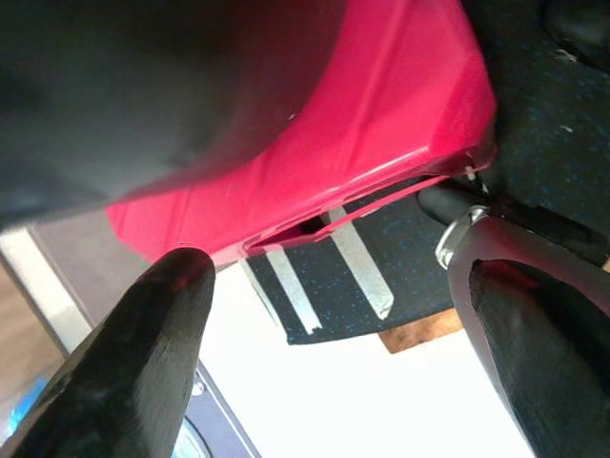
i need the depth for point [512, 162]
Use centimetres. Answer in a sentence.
The distance from the camera to point [512, 162] is 54.9 centimeters.

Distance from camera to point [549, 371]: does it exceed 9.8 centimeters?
no

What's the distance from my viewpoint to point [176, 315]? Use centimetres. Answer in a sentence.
The distance between the lens and point [176, 315] is 7.0 centimeters.

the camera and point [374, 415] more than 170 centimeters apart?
no

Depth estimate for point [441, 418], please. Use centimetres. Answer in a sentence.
The estimated depth of point [441, 418] from the camera is 67.2 centimeters.

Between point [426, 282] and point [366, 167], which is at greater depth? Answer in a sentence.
Of the pair point [426, 282] and point [366, 167], the one farther out is point [426, 282].

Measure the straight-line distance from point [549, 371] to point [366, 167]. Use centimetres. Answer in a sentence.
The Euclidean distance from point [549, 371] to point [366, 167] measures 14.3 centimeters.

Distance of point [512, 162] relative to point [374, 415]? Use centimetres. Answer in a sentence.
The distance from point [374, 415] to point [512, 162] is 50.0 centimeters.

